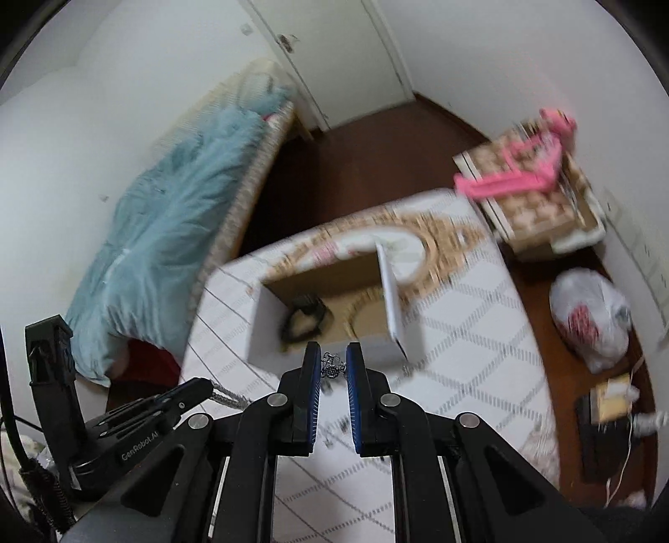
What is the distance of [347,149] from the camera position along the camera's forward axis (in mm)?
1716

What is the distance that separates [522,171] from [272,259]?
825 mm

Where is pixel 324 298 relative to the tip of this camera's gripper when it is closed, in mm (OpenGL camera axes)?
(-14, 15, -255)

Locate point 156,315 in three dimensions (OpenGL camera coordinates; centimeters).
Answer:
(-37.2, -6.6, -44.9)

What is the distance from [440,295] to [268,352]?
0.240 m

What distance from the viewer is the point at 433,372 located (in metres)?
0.260

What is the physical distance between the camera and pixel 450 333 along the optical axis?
276mm

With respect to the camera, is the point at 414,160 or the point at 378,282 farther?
the point at 414,160

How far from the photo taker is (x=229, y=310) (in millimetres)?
475

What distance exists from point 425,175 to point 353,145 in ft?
2.549

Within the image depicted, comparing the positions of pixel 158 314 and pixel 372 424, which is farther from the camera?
pixel 158 314

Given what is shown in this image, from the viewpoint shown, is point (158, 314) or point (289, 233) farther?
point (289, 233)

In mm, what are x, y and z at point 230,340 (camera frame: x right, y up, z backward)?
(-182, -100, -428)

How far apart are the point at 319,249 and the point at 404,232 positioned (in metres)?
0.155

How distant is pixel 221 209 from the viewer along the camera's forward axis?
0.724 m

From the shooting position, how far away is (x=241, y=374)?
1.230 feet

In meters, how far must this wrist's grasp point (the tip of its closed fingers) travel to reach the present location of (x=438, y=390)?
0.181

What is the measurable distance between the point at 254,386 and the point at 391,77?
2513 mm

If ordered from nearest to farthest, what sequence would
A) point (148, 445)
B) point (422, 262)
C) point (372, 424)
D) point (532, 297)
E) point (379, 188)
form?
point (372, 424) < point (148, 445) < point (422, 262) < point (532, 297) < point (379, 188)

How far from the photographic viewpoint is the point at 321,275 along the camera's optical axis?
349 millimetres

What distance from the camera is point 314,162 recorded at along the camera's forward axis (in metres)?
1.808

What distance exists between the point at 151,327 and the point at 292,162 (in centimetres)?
193.0

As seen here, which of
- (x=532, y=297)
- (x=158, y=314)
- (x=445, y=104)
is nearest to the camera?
(x=158, y=314)

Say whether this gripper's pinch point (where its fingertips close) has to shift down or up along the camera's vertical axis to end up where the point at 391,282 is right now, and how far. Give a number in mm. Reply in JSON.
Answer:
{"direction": "up", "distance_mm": 38}

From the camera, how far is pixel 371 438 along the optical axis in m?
0.068

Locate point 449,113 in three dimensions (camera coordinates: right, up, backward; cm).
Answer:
(81.0, 118.9, -136.9)

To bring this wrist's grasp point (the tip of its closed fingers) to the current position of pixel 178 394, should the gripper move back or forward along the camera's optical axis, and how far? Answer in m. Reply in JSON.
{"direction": "forward", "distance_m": 0.036}
